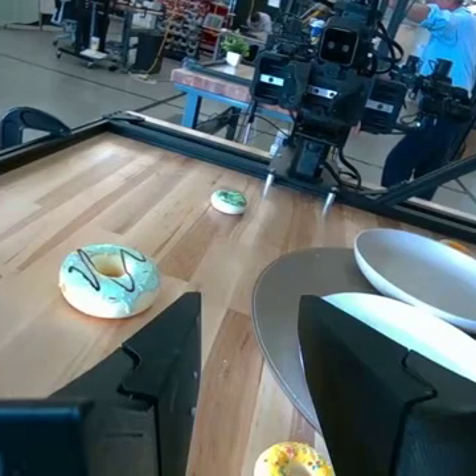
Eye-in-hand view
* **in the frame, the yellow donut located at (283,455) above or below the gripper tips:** below
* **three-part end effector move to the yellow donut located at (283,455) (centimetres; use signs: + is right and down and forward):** [2.7, 14.7, 9.6]
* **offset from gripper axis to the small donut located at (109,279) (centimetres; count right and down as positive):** [-10.1, 9.1]
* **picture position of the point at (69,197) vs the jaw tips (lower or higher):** higher
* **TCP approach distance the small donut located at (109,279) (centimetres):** 21.8
